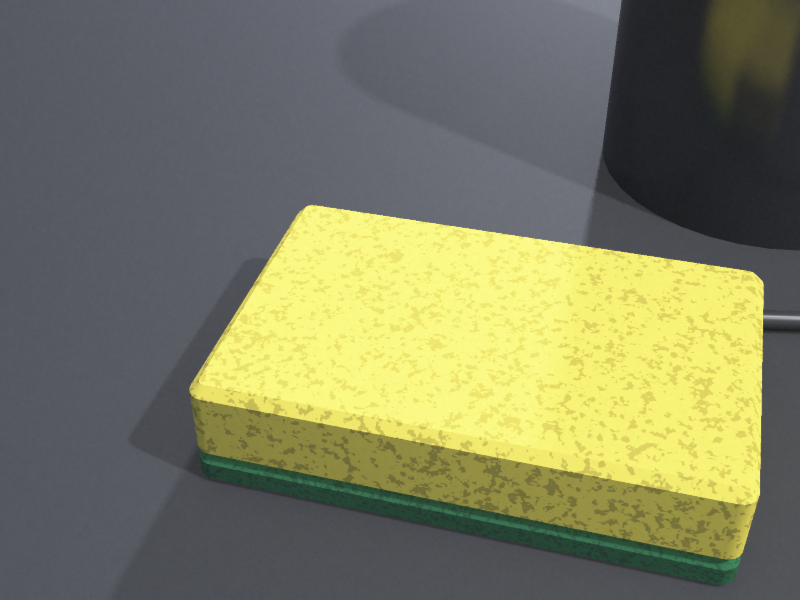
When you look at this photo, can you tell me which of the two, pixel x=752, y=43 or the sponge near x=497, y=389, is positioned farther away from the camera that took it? Pixel x=752, y=43.
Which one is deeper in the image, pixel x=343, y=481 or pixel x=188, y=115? Pixel x=188, y=115.
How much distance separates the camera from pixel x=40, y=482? 21.8 cm.
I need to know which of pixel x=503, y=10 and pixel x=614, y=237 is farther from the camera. Pixel x=503, y=10.
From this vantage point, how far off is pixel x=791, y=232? 27.8 cm.
